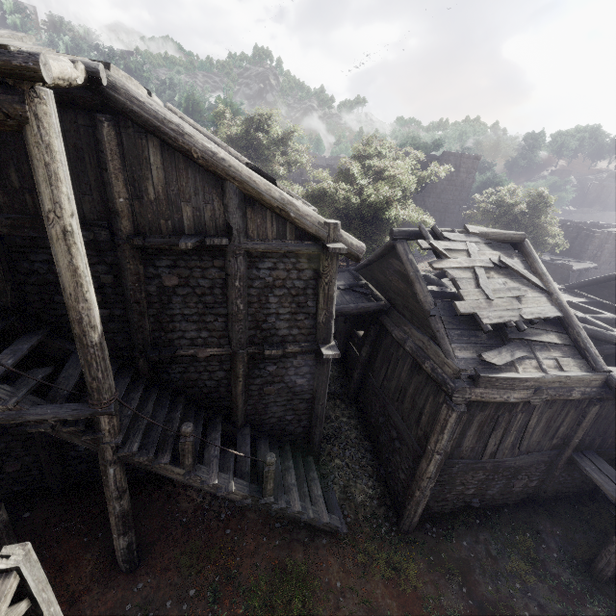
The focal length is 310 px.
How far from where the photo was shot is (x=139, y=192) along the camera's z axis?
261 inches

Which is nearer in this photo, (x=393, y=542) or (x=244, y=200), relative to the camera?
(x=244, y=200)

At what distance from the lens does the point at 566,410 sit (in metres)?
9.23

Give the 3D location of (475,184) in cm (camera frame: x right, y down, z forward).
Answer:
(2243, -1651, 4112)

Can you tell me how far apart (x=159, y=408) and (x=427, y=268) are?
948 inches

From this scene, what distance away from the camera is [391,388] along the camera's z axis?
35.8 ft

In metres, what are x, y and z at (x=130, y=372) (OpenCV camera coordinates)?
(-4.52, 1.65, 7.84)

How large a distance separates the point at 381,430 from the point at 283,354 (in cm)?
522

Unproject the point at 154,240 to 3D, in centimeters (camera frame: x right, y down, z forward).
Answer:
(-346, -153, 694)

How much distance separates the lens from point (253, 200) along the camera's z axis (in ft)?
23.6

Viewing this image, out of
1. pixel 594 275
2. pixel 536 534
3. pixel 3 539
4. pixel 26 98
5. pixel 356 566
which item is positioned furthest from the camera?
pixel 594 275

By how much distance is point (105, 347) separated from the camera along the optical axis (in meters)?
5.70

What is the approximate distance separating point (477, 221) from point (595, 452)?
2878 cm

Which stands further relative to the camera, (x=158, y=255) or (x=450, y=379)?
(x=450, y=379)

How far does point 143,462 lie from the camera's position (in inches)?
263

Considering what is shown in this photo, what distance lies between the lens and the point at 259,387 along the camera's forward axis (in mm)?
9133

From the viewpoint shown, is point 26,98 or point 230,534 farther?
point 230,534

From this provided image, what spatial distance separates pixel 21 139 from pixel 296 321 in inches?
269

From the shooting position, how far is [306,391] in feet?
31.7

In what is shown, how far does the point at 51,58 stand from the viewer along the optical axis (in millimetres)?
4289

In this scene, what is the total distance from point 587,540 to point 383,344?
28.9 ft

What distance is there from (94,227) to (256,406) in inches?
247

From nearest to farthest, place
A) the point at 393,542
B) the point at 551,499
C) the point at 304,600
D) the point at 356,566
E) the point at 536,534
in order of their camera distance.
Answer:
the point at 304,600 < the point at 356,566 < the point at 393,542 < the point at 536,534 < the point at 551,499
